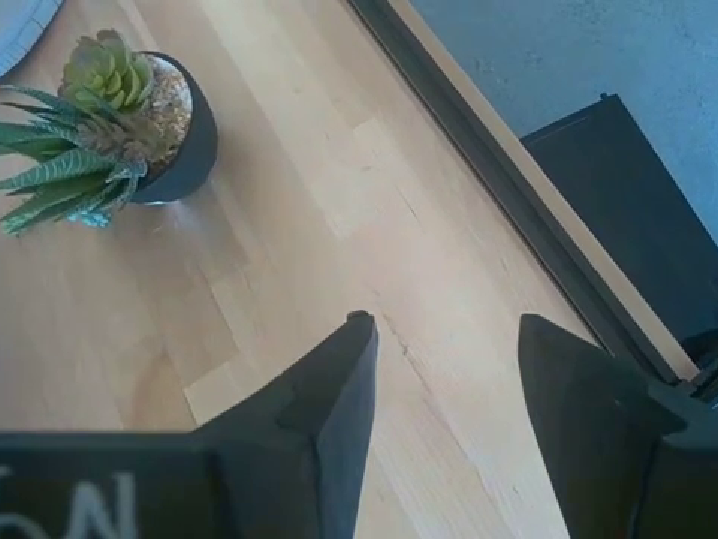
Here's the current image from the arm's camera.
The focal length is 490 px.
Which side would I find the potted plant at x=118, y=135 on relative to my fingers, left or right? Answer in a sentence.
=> The answer is left.
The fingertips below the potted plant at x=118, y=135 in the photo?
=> Yes.
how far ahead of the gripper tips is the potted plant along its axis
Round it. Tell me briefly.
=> 19 cm from the fingertips.
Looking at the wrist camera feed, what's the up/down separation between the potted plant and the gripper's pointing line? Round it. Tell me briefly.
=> 3 cm up in the tool frame.
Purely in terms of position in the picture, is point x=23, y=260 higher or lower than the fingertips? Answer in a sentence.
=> Point x=23, y=260 is higher in the picture.
